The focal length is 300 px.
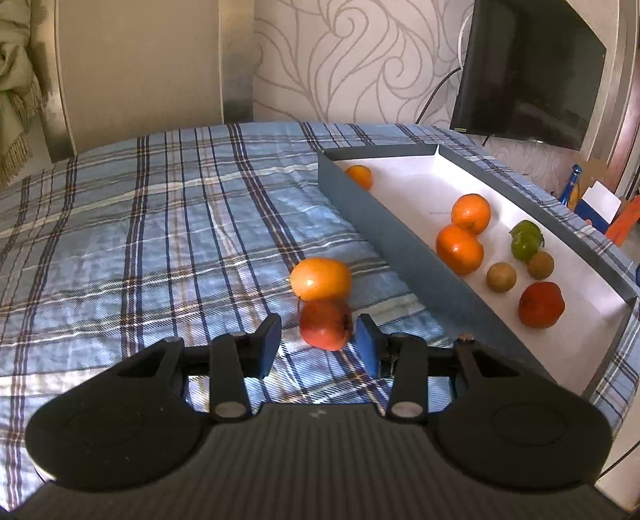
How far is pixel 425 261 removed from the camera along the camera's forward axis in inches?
7.16

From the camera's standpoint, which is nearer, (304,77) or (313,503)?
(313,503)

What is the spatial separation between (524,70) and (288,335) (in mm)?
880

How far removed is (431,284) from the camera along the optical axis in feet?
0.598

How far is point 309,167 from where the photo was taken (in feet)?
1.161

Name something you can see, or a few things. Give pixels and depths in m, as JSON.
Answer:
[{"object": "black TV", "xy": [528, 72], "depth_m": 0.566}, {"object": "orange", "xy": [321, 279], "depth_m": 0.180}, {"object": "blue plaid cloth", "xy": [160, 240], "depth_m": 0.234}, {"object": "red fruit", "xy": [326, 329], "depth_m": 0.155}, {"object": "bottle", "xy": [570, 186], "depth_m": 0.914}]

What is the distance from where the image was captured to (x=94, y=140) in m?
0.389

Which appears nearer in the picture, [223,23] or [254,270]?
[254,270]

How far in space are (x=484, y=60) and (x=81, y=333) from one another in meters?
0.823

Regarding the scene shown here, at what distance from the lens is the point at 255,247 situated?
235 millimetres

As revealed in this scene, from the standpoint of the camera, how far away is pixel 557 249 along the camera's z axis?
22.9 centimetres

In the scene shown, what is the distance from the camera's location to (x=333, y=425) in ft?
0.182

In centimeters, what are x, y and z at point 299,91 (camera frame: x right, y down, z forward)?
(-3.9, -32.1, 53.7)

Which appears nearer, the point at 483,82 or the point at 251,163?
the point at 251,163

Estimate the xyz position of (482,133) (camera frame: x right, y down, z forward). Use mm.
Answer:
(430, -311, 660)

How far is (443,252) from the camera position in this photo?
0.206 meters

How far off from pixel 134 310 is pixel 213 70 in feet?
1.357

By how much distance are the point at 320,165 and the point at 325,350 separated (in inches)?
7.57
